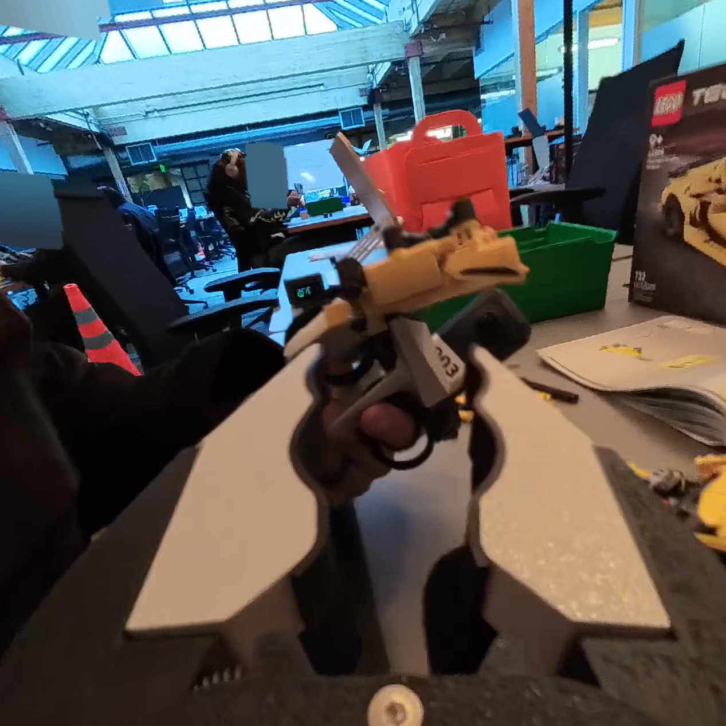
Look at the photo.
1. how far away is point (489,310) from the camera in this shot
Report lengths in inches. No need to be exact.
about 12in
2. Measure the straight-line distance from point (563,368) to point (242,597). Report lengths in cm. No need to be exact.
about 47cm
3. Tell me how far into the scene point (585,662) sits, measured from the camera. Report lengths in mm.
about 55mm
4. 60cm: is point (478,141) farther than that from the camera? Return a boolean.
true
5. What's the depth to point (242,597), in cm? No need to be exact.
about 6cm
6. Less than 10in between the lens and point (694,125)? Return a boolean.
false
